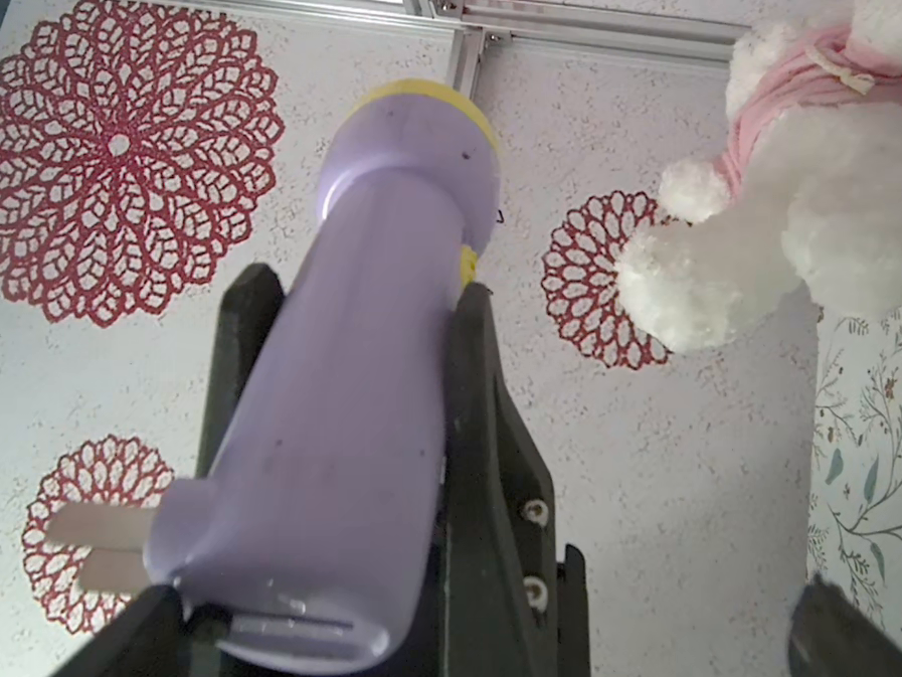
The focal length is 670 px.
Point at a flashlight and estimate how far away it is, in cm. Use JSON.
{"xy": [349, 363], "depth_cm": 11.0}
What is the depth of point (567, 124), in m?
0.720
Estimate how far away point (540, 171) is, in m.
0.710
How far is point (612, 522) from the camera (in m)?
0.628
